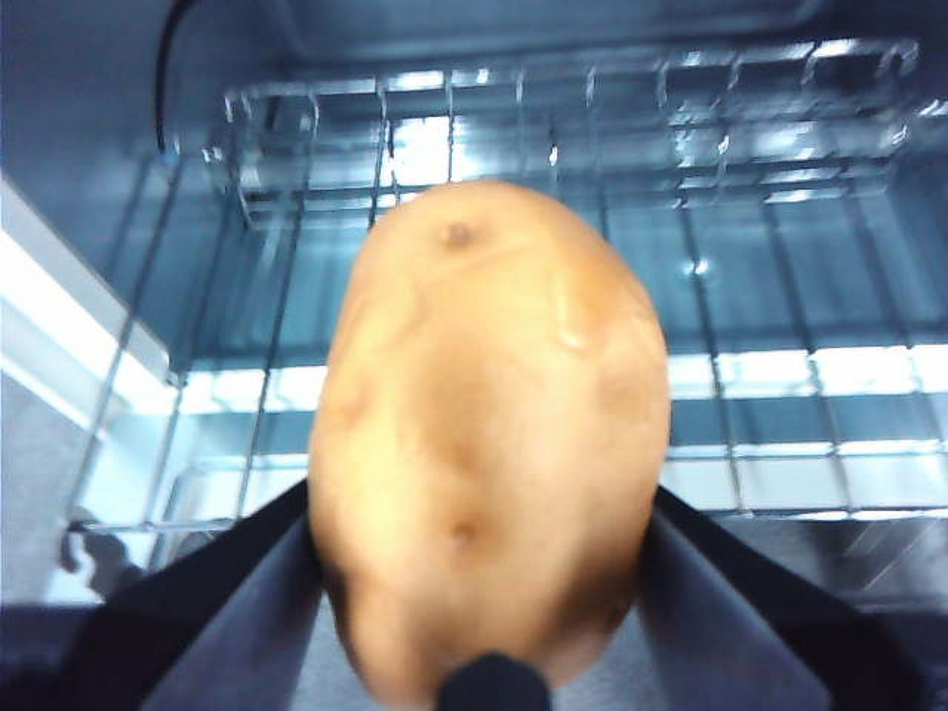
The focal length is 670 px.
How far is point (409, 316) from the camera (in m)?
0.087
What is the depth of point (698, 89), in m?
0.286
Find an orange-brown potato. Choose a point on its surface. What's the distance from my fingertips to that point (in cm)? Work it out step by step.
Where the fingertips would meet: pixel (485, 482), depth ≈ 13.4 cm
Orange-brown potato: pixel (492, 446), depth ≈ 8.4 cm
Forward = object depth - fingertip depth = 8.4 - 13.4 = -5.0 cm
Right of the fingertips ≈ 0.1 cm
Down from the fingertips ≈ -1.4 cm
Straight-line distance = √(forward² + right² + down²) = √((-5.0)² + 0.1² + (-1.4)²) = 5.2 cm
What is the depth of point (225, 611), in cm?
8.8
